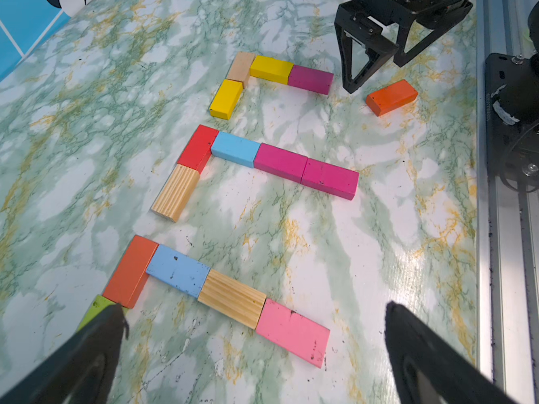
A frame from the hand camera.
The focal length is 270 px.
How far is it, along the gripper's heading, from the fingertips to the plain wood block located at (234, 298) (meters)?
Around 0.112 meters to go.
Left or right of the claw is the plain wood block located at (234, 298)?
I'd say left.
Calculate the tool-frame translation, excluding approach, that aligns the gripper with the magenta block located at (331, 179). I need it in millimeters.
Move the gripper 94 millimeters right and 65 millimeters down.
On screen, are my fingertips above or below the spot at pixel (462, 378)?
In the camera image, the fingertips are above the spot at pixel (462, 378).
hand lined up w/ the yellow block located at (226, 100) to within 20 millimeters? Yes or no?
no
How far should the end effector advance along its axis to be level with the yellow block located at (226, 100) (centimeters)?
31.5 centimeters in the pointing direction.
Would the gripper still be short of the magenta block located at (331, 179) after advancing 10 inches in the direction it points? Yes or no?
no
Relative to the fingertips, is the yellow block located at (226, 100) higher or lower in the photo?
The yellow block located at (226, 100) is higher in the photo.
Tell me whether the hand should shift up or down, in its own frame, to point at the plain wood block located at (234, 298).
Move the gripper down.
